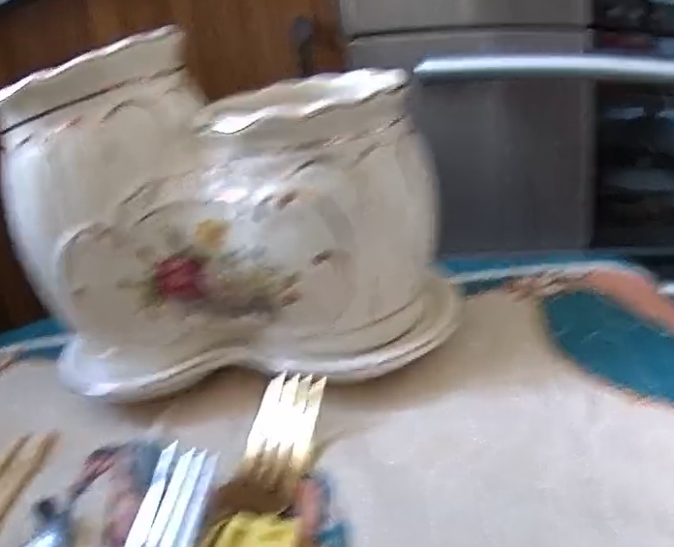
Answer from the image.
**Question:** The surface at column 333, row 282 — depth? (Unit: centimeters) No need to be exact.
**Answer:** Roughly 21 cm

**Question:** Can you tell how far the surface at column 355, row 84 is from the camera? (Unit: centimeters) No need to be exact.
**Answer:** Roughly 23 cm

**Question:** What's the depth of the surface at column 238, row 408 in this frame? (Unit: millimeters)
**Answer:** Roughly 241 mm

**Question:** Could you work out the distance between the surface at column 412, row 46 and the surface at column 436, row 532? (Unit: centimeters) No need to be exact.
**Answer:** Roughly 41 cm

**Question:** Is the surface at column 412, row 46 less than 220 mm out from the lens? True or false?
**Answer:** False

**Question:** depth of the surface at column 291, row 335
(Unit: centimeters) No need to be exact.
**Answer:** Roughly 23 cm

